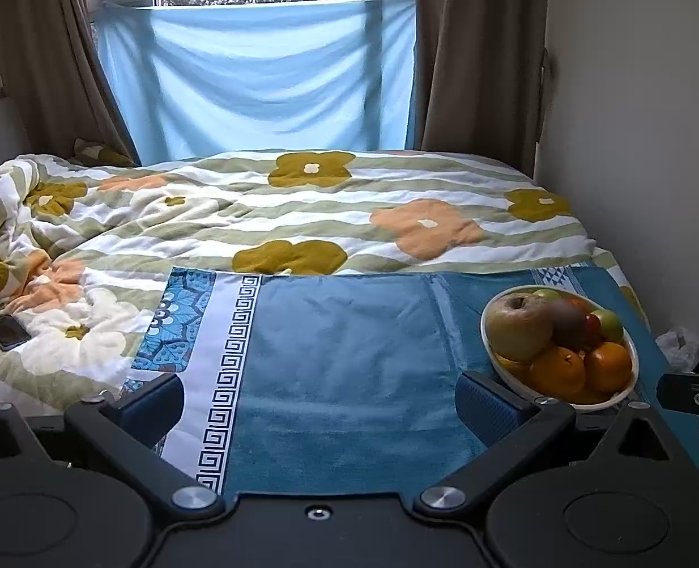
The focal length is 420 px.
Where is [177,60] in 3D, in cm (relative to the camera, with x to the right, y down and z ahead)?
(-67.0, -88.7, 140.6)

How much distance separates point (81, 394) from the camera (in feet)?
1.918

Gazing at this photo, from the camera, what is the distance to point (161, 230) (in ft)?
3.334

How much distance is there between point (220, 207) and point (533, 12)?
1.334 meters

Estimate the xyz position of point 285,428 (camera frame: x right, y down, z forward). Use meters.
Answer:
(-0.058, 0.133, 0.370)

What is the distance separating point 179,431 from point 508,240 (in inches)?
35.28

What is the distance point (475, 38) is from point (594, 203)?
714 mm

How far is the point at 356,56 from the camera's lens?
1.499 meters

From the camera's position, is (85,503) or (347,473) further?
(347,473)

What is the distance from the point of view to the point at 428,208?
1118mm

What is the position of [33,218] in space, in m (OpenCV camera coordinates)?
(-0.871, -0.182, 0.923)

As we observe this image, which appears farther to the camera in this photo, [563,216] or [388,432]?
[563,216]

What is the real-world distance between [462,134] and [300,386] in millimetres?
1415

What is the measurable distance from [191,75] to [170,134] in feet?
0.888

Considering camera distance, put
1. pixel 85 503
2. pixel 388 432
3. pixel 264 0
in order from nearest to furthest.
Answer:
pixel 85 503
pixel 388 432
pixel 264 0

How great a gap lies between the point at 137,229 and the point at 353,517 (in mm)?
1127

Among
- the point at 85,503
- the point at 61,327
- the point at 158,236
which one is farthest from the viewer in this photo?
the point at 158,236

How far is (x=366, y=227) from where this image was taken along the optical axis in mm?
1026

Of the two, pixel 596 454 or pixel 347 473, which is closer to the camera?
pixel 596 454

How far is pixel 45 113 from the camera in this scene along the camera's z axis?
1300mm

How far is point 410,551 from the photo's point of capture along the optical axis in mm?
52

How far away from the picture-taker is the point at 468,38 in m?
1.307

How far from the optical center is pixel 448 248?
984 millimetres
